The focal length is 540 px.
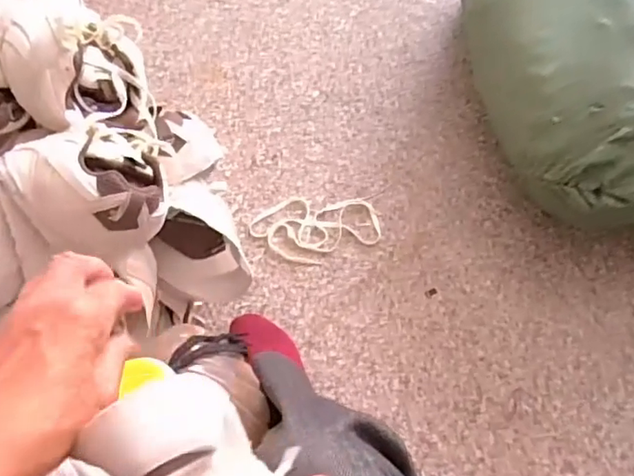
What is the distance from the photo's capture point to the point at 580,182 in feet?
2.480

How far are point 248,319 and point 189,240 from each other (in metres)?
0.202

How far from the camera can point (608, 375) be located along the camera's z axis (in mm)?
818

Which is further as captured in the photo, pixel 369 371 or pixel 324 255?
pixel 324 255

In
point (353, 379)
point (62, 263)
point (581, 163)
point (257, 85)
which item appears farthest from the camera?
point (257, 85)

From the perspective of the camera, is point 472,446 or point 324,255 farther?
point 324,255

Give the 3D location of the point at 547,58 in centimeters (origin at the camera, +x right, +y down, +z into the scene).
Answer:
(33.4, -25.9, 78.7)

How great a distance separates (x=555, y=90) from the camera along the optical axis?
77.9 centimetres

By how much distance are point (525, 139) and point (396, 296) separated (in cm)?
31.1

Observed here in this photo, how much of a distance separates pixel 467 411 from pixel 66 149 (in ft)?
2.101

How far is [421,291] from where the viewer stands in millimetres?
888

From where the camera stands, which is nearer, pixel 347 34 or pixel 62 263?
pixel 62 263

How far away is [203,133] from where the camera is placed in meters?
0.653

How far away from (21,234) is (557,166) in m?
0.685

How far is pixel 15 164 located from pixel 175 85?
25.56 inches

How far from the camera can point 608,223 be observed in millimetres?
741

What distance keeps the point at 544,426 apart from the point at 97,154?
696 mm

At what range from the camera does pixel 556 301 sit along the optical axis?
86.8 centimetres

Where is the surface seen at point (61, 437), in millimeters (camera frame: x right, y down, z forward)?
(-114, 89, 241)

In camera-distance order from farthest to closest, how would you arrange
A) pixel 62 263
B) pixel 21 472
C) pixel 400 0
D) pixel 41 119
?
1. pixel 400 0
2. pixel 41 119
3. pixel 62 263
4. pixel 21 472

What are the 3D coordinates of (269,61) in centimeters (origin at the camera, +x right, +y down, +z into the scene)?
(-10.0, -36.9, 113.1)

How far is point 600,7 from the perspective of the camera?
0.770 meters

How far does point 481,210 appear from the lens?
95.1 cm
